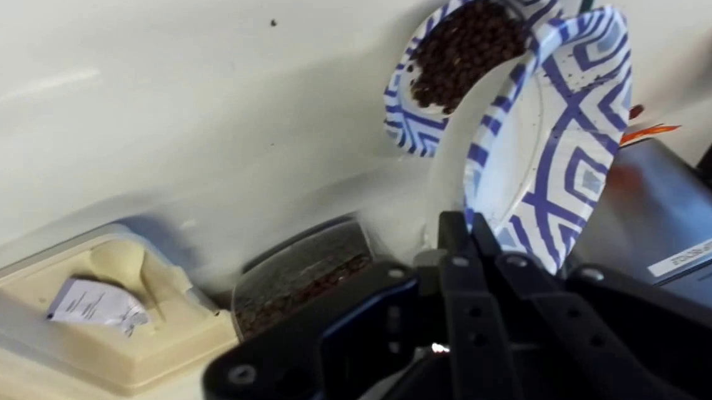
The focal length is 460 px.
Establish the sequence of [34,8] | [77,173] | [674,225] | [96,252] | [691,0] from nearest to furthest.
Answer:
[34,8], [77,173], [96,252], [691,0], [674,225]

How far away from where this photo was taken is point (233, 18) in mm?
274

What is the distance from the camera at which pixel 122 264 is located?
367mm

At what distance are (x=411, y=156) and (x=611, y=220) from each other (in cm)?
23.8

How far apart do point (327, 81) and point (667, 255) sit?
37.2cm

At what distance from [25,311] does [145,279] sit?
91 mm

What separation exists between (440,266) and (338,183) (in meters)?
0.29

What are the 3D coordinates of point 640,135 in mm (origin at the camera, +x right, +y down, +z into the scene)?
(338, -77, 530)

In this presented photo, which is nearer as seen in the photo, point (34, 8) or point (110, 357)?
point (34, 8)

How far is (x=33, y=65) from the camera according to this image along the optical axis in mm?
256

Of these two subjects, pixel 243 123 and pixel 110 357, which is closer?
pixel 243 123

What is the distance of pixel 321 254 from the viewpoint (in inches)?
15.68

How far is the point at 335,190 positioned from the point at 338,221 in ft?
0.15

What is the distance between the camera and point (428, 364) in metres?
0.09

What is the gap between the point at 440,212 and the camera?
167 mm

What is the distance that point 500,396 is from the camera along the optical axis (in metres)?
0.07

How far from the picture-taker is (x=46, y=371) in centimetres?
40.4

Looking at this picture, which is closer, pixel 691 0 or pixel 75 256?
pixel 75 256

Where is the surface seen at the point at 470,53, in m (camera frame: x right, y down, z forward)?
(0.087, -0.111, 0.344)

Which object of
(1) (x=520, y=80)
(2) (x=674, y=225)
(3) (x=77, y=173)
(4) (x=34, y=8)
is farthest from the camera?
(2) (x=674, y=225)

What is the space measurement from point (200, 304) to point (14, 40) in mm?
246

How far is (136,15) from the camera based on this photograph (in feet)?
0.84

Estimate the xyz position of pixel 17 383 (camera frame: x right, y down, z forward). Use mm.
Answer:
(-293, 160, 414)
